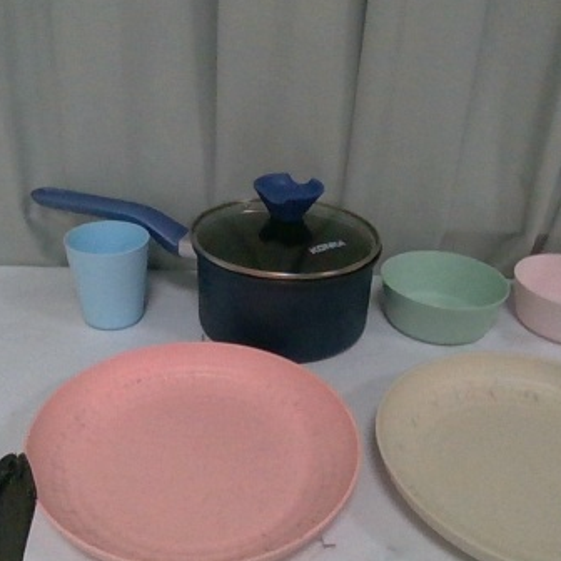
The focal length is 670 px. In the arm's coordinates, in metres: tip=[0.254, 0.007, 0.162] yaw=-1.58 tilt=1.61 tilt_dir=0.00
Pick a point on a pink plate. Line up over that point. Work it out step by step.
Pink plate: at (187, 459)
Going straight down, the gripper lands: below the picture
Error right in the picture ≈ -0.031 m
Error up in the picture ≈ 0.287 m
Picture right, in the arm's axes = (cos(yaw), sin(yaw)) = (cos(-1.58), sin(-1.58)) = (-0.009, -1.000)
Picture up, in the arm's axes = (-sin(yaw), cos(yaw)) = (1.000, -0.009)
Move = error right × picture right + error up × picture up = -0.031 × (-0.009, -1.000) + 0.287 × (1.000, -0.009) = (0.287, 0.028) m
Goal = tip + move = (0.254, 0.007) + (0.287, 0.028) = (0.541, 0.035) m
Distance to move = √(0.287² + 0.028²) = 0.288 m
Lined up to begin with (within 0.02 m)? 0.288 ≥ 0.02, so no
